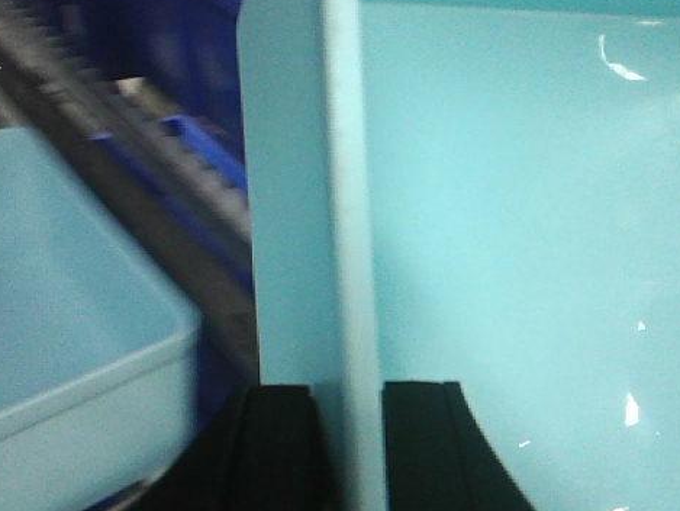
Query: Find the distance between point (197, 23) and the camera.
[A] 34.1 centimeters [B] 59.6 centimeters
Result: [B] 59.6 centimeters
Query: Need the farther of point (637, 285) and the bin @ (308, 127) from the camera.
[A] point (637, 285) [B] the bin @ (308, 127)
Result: [A] point (637, 285)
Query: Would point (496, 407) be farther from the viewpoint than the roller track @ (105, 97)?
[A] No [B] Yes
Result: [A] No
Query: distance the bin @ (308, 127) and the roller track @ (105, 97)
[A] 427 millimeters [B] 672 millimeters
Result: [B] 672 millimeters
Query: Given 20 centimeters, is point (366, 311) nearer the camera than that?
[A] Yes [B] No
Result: [A] Yes
